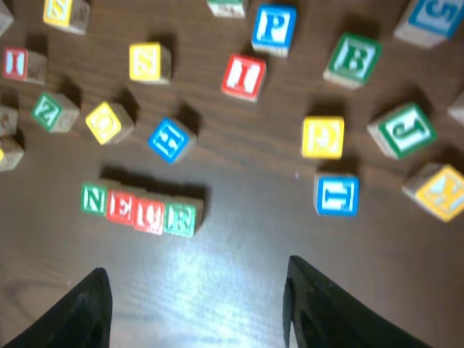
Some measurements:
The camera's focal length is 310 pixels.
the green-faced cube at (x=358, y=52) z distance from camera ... 23.5 cm
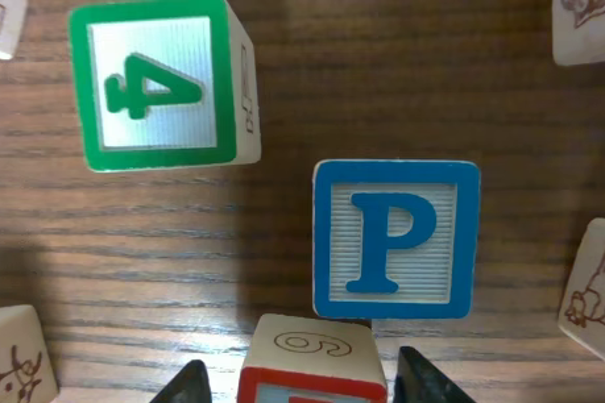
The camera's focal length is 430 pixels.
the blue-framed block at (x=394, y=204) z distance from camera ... 7.8 cm
